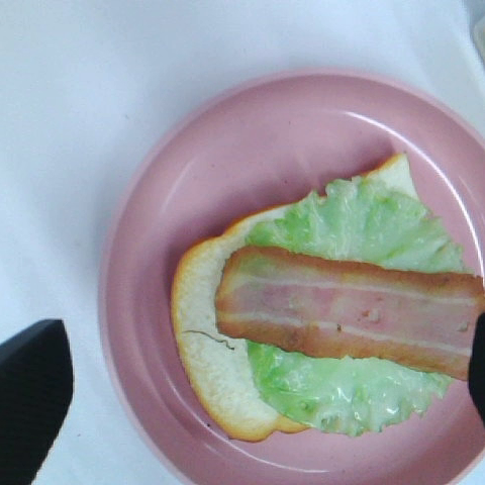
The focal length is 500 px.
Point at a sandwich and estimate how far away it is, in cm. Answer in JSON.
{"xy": [274, 364], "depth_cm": 22.8}
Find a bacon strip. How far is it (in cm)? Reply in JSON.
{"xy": [316, 307], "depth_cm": 22.6}
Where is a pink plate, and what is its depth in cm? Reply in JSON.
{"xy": [289, 131], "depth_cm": 24.6}
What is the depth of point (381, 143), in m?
0.255
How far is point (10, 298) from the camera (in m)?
0.235
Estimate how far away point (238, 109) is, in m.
0.231
